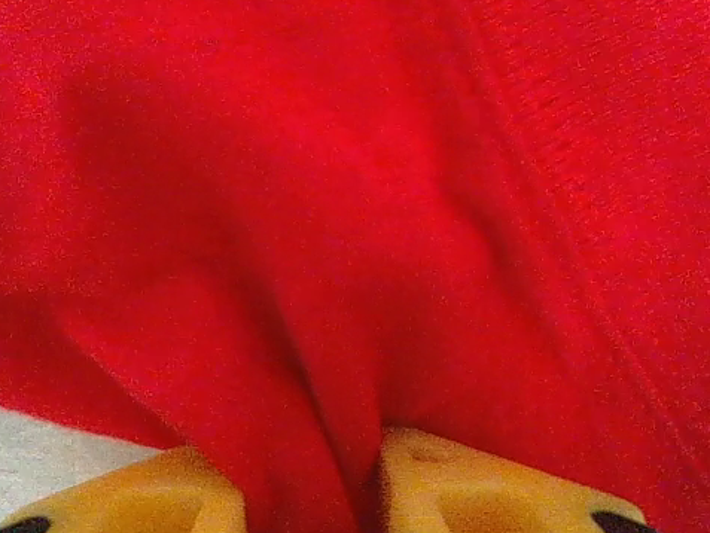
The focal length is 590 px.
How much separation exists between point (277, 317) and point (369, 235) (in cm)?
1.6

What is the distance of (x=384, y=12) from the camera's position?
7.1cm

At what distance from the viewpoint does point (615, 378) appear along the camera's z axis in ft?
0.286

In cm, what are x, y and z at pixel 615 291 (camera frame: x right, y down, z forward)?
(3.6, 0.3, 8.4)

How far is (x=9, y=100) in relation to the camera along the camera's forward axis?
6.4 centimetres

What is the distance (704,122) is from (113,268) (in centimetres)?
8.0

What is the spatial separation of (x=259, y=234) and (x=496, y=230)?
0.031m

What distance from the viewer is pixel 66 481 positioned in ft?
0.281

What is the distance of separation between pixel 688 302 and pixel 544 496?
3.8 cm

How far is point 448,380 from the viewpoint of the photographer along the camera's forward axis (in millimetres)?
81

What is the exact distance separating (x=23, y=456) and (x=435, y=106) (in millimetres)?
76

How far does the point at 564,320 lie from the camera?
0.083 metres

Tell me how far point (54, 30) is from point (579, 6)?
2.52 inches

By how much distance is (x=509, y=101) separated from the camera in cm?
7.6

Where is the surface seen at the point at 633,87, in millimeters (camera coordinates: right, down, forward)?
(37, -24, 78)

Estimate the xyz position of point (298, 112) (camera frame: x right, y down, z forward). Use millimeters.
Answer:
(-7, -19, 70)

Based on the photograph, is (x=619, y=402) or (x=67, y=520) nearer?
(x=67, y=520)

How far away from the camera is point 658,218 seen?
0.278 feet

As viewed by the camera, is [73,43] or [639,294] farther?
[639,294]

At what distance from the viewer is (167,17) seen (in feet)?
0.213
